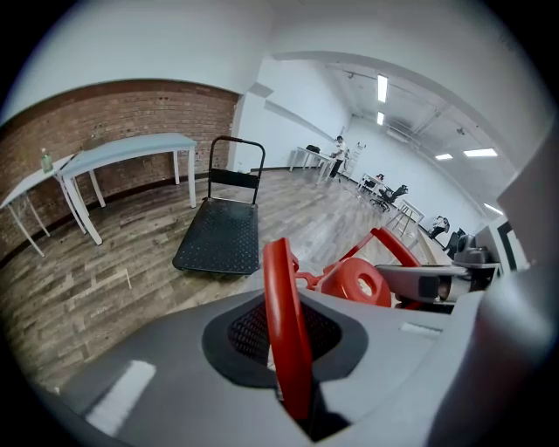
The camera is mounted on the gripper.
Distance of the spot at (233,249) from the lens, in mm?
It's 927 mm away.
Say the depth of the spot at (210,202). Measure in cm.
Approximately 126.1 cm.
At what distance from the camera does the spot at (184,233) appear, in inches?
Estimated at 42.3 in.
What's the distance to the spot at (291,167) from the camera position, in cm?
I'd estimate 357.3 cm.
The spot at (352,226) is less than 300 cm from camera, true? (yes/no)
yes
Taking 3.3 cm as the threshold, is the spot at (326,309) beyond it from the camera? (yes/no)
yes
